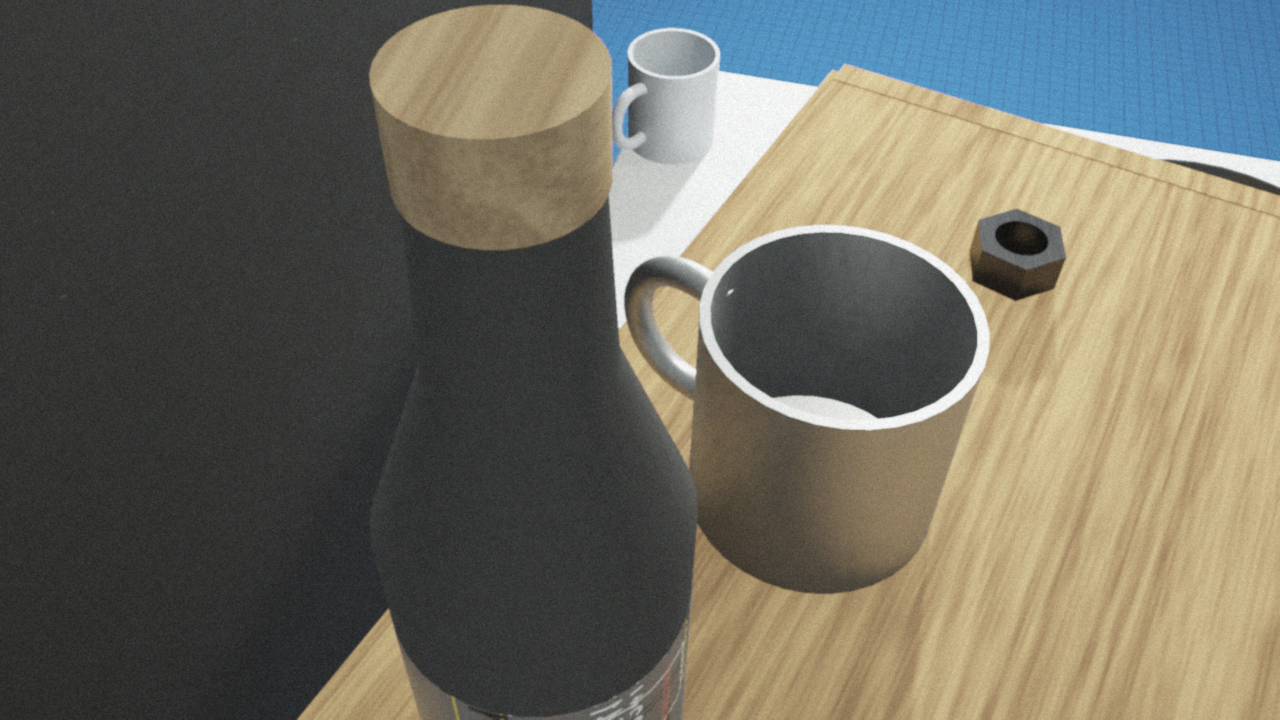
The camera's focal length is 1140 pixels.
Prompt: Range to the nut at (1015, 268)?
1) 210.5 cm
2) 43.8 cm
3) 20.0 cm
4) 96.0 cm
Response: 2)

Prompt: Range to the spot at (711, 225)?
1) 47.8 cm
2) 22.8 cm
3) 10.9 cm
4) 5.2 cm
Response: 1)

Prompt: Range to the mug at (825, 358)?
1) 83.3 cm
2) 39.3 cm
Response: 2)

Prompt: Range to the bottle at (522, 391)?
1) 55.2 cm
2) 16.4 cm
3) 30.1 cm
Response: 2)

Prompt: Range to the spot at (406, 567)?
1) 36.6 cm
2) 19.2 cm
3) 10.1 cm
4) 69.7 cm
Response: 2)

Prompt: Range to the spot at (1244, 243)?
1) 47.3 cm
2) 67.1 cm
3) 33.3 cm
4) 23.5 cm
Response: 1)

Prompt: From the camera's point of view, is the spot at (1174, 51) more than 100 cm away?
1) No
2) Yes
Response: 2)

